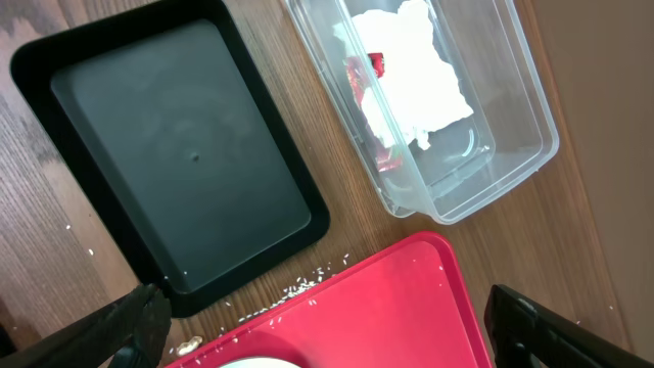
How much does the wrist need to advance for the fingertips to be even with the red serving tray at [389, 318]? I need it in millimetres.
230 mm
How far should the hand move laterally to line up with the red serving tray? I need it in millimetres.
79 mm to the right
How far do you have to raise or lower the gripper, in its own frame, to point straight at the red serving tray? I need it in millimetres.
263 mm down
